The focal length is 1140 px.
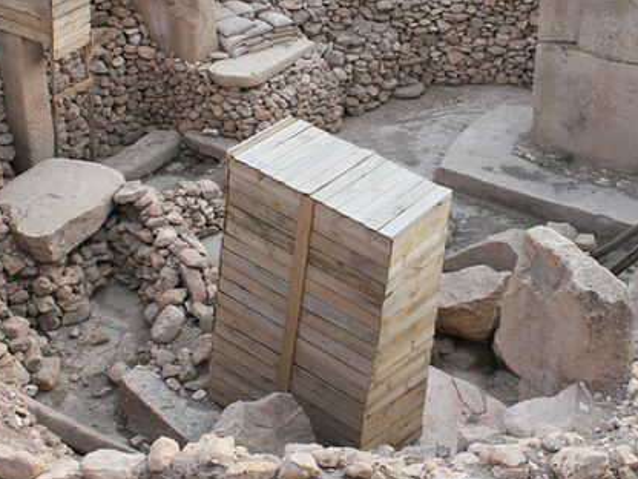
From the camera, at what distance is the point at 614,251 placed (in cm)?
993

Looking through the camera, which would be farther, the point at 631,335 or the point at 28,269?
the point at 28,269

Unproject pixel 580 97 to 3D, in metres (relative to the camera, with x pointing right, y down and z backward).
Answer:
(2.43, -1.32, -10.47)

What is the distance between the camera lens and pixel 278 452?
6.59m

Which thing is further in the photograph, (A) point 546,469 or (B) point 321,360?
(B) point 321,360

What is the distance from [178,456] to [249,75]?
5.99 metres

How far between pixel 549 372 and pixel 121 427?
9.83ft

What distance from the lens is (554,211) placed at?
1035 centimetres

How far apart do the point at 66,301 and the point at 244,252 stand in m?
2.68

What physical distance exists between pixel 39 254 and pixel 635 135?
5349 mm

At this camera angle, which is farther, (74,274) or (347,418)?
(74,274)

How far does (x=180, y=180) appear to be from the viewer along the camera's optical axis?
11.0 metres

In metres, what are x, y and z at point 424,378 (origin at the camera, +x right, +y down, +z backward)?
(0.65, 0.85, -7.08)

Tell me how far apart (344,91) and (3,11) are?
158 inches

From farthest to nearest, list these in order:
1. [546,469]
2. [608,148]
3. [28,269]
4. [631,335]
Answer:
[608,148]
[28,269]
[631,335]
[546,469]

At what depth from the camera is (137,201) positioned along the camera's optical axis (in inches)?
367

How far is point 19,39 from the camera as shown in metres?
9.61

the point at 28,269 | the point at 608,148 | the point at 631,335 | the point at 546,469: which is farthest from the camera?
the point at 608,148

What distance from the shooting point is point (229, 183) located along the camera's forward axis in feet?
22.7

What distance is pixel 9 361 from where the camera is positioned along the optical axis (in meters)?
7.99

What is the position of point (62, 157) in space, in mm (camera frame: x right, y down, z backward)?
(-2346, -758, -10631)

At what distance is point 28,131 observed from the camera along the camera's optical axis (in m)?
9.80

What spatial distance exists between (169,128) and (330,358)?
212 inches
